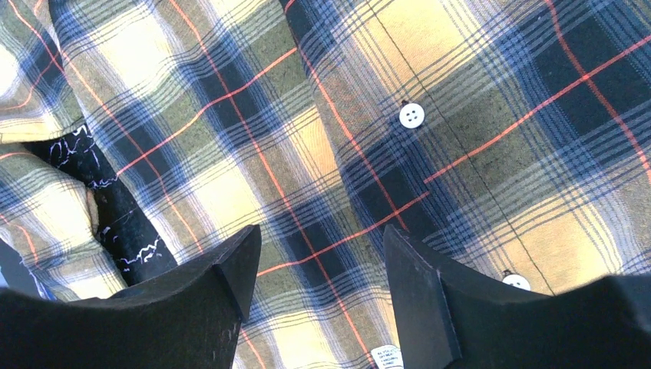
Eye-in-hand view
Should the hand be moved left or right to match up with the garment at [236, 98]? Answer: I'd say left.
The white button at [412, 113] is how far from the camera? No need to be exact. Answer: It's about 17 cm away.
Figure out whether the white button at [412, 113] lies left or right of the hand. Answer: The answer is right.
How far ahead of the fingertips is the garment at [236, 98], measured along the gripper's pointing direction? No need to be exact. Answer: Approx. 13 cm.
